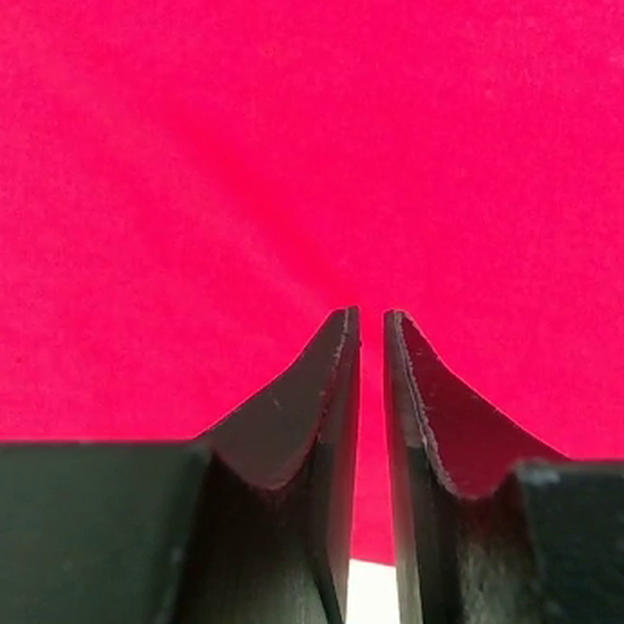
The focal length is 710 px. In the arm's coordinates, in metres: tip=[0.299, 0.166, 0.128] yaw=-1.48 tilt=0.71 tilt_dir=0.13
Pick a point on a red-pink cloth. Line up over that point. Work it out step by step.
Red-pink cloth: pixel (134, 104)
Going straight down, the gripper lands at: (369, 326)
Offset right in the picture ≈ -0.089 m
Offset up in the picture ≈ 0.048 m
Picture right, in the arm's axes = (cos(yaw), sin(yaw)) = (cos(-1.48), sin(-1.48)) = (0.091, -0.996)
Picture up, in the arm's axes = (-sin(yaw), cos(yaw)) = (0.996, 0.091)
Move = offset right · picture right + offset up · picture up = -0.089 · (0.091, -0.996) + 0.048 · (0.996, 0.091) = (0.040, 0.093) m
New position = tip + move = (0.299, 0.166) + (0.040, 0.093) = (0.339, 0.259) m
Distance to move = √(0.040² + 0.093²) = 0.101 m
Lined up to begin with (within 0.02 m)? 0.101 ≥ 0.02, so no
